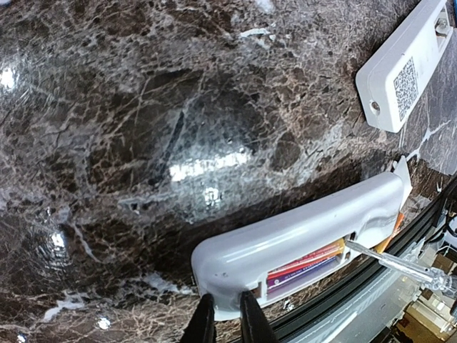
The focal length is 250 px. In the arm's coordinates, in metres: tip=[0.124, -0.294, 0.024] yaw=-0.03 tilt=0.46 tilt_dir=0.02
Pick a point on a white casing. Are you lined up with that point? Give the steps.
White casing: at (232, 262)
Spot straight below the gripper: (228, 302)
Gap right in the image ≈ 0.003 m
Gap up in the image ≈ 0.019 m
Image right, in the arm's axes = (cos(yaw), sin(yaw)) = (cos(-0.03), sin(-0.03)) = (1.000, -0.030)
Image up, in the arm's axes = (-sin(yaw), cos(yaw)) = (0.030, 1.000)
Move = gap right · image right + gap up · image up = 0.003 · (1.000, -0.030) + 0.019 · (0.030, 1.000) = (0.004, 0.019) m
Target = tip + move = (0.124, -0.294) + (0.004, 0.019) = (0.128, -0.275) m
Length of the move = √(0.004² + 0.019²) = 0.019 m
Lined up (within 0.02 m)? 0.019 < 0.02, so yes
